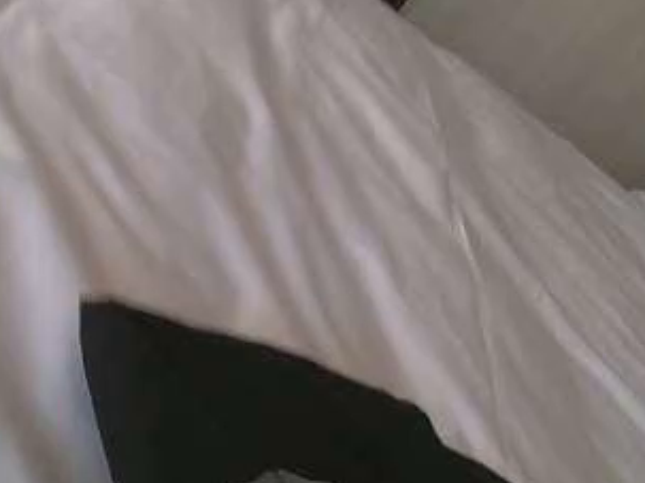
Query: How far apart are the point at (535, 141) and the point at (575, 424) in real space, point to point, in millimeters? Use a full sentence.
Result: The real-world distance between the point at (535, 141) and the point at (575, 424) is approximately 781 millimeters.
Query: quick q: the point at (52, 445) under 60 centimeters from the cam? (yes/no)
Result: Yes.
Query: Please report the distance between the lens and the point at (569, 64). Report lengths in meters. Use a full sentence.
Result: From where the picture was taken, the point at (569, 64) is about 3.571 meters away.
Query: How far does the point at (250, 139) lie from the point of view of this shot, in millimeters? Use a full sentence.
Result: The point at (250, 139) sits 618 millimeters from the camera.
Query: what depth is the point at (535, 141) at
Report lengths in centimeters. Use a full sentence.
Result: The point at (535, 141) lies at roughly 130.4 centimeters from the camera.
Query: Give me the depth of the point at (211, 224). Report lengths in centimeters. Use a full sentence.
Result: In this image, the depth of the point at (211, 224) is roughly 47.0 centimeters.
